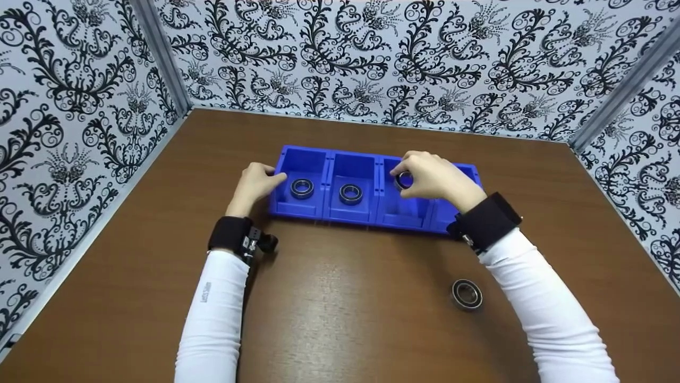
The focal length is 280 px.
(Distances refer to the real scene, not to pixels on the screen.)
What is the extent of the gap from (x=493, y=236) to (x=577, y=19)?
1.920ft

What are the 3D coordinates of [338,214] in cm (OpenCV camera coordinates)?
(0.1, 5.0, 55.9)

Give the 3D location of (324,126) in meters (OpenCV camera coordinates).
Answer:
(-0.043, -0.194, 0.860)

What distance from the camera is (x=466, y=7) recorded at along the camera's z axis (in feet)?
1.955

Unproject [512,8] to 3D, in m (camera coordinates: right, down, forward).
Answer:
(0.373, -0.385, 0.594)

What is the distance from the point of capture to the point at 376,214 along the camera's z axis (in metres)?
0.551

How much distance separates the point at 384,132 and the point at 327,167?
0.333m

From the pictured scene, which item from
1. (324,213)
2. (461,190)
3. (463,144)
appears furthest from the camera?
(463,144)

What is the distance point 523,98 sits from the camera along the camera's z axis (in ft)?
2.474

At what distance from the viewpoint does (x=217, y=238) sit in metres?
0.440

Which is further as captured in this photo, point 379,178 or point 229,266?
point 379,178

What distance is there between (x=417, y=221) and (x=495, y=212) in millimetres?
198

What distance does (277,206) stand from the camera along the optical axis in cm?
55.8

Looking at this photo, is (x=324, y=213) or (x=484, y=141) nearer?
(x=324, y=213)

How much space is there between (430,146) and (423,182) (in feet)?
1.415

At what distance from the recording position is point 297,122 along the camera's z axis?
0.864 metres

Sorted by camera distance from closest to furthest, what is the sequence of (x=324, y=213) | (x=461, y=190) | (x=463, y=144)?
(x=461, y=190), (x=324, y=213), (x=463, y=144)

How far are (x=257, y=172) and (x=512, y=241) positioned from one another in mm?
423

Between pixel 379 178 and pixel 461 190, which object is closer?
pixel 461 190

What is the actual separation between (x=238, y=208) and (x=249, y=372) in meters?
0.240

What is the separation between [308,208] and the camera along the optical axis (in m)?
0.557

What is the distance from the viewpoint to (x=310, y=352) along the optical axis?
417 mm

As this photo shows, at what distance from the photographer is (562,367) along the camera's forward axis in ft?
1.007
